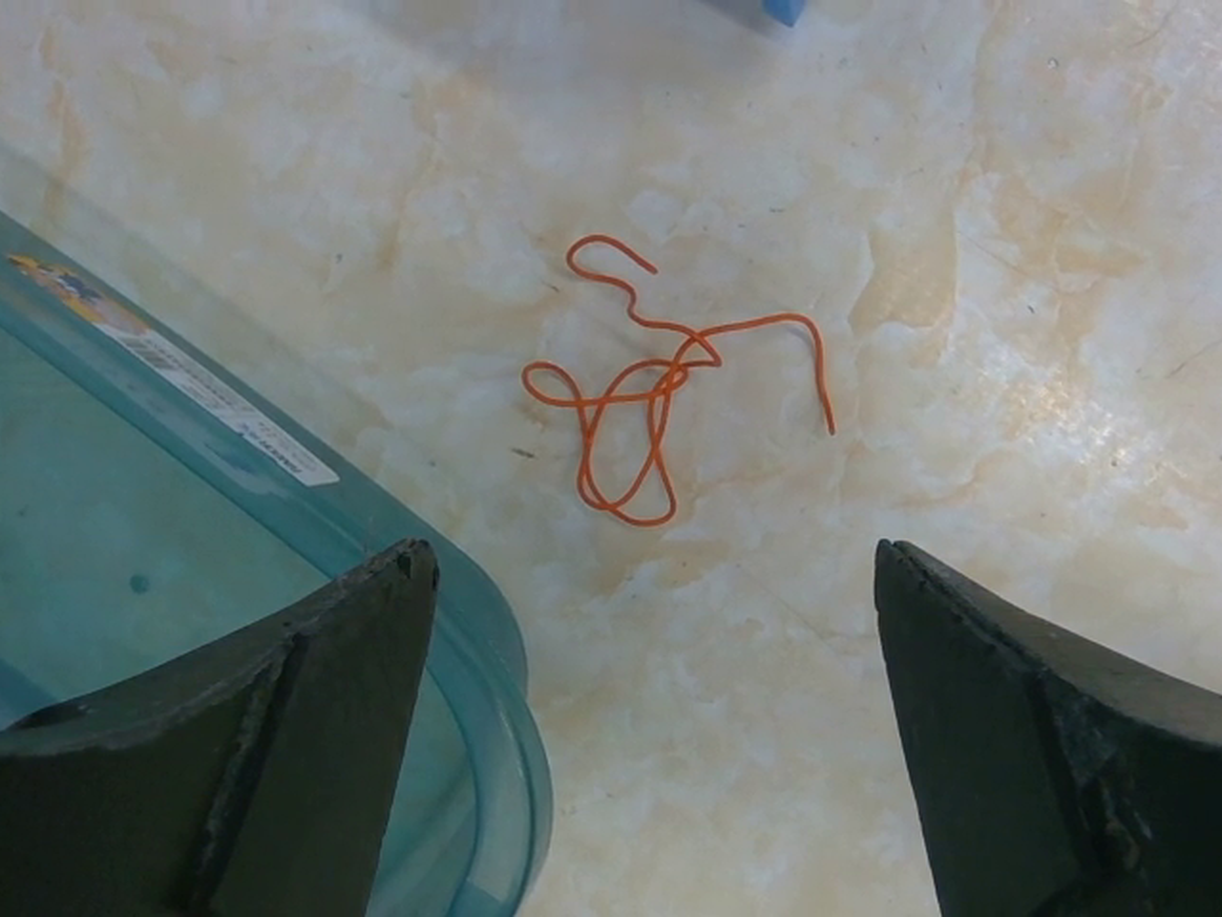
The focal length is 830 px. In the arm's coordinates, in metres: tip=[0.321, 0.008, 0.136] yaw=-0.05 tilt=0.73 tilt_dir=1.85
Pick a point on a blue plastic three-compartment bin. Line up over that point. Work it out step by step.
Blue plastic three-compartment bin: pixel (90, 507)
Spot straight below the gripper: (759, 450)
Error right in the image ≈ -0.262 m
Error up in the image ≈ -0.032 m
Image right, in the arm's axes = (cos(yaw), sin(yaw)) = (cos(-0.05), sin(-0.05)) = (0.999, -0.050)
Image up, in the arm's axes = (-sin(yaw), cos(yaw)) = (0.050, 0.999)
Move = error right × image right + error up × image up = -0.262 × (0.999, -0.050) + (-0.032) × (0.050, 0.999) = (-0.263, -0.019) m
New position = tip + move = (0.321, 0.008) + (-0.263, -0.019) = (0.058, -0.011) m
Distance to move = √((-0.263)² + (-0.019)²) = 0.264 m
Lined up to begin with (within 0.02 m)? 0.264 ≥ 0.02, so no
